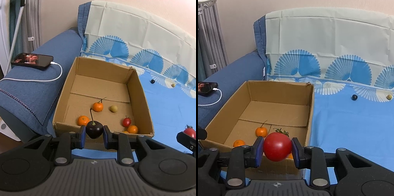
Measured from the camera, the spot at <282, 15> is 74.3 cm away.
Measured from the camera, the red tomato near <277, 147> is 12.4 cm away.
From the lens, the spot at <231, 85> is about 55.9 cm away.
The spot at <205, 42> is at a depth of 79.2 cm.
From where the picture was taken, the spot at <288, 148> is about 12.9 cm away.
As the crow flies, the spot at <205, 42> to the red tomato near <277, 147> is 98.3 cm.
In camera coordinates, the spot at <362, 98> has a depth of 67.1 cm.
